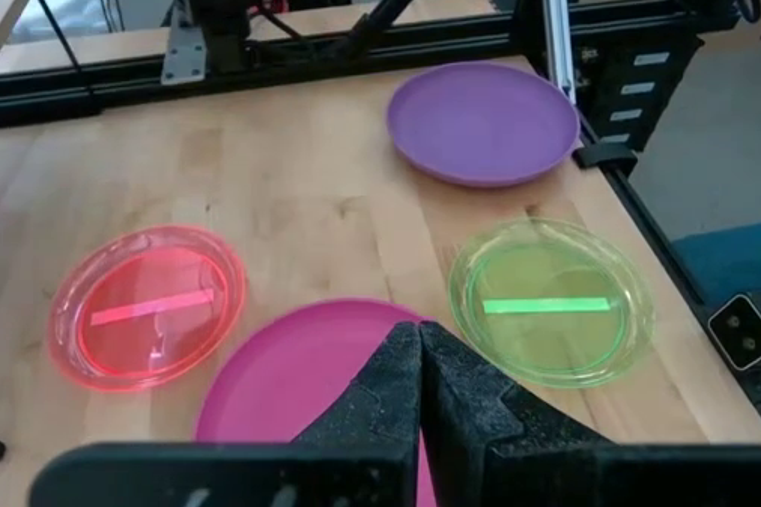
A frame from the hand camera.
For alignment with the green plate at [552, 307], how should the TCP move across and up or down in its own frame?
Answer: Right: 13.1 cm, down: 10.6 cm
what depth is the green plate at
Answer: 38.5 cm
